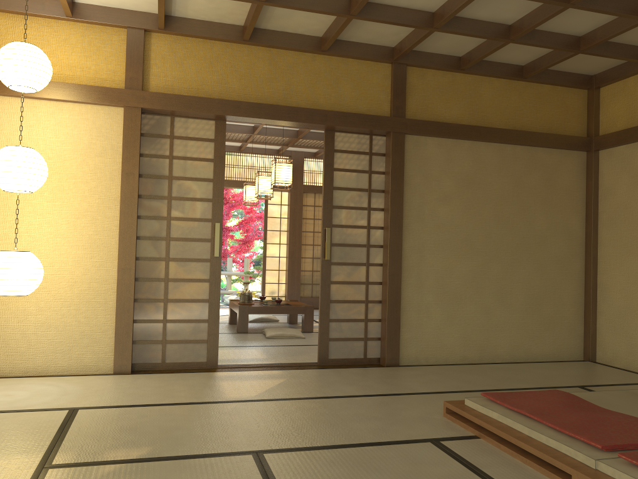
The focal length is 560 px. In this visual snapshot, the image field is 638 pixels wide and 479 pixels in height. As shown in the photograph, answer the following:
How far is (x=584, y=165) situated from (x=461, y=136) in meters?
1.54

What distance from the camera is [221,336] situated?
6.77 meters

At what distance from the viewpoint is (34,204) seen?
177 inches

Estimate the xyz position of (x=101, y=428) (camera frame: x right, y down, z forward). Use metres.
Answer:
(-1.24, 1.08, 3.17)

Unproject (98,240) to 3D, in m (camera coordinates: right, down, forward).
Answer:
(-1.83, 0.01, 4.62)

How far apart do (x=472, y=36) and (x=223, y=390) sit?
3.51 meters

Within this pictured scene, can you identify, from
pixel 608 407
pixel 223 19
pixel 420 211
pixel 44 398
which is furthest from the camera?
pixel 420 211

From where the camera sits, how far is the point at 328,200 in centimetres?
530

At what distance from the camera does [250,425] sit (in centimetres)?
330

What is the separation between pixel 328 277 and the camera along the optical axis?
529 centimetres

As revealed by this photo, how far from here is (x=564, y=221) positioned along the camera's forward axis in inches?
232

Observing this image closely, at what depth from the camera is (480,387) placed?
4.47 m

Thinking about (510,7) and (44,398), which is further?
(510,7)

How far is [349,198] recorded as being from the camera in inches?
211

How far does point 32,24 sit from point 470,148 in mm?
4085

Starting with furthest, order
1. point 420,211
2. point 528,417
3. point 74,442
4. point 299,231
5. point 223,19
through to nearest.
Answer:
1. point 299,231
2. point 420,211
3. point 223,19
4. point 528,417
5. point 74,442

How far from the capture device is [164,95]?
472cm

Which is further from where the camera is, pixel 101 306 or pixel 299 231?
pixel 299 231

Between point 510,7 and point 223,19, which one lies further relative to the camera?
point 223,19

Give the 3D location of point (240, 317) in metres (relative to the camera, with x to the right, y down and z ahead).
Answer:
(-1.00, 1.00, 7.12)

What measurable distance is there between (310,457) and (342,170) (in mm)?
3109

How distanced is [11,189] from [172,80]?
66.3 inches

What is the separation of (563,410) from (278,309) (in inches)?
178
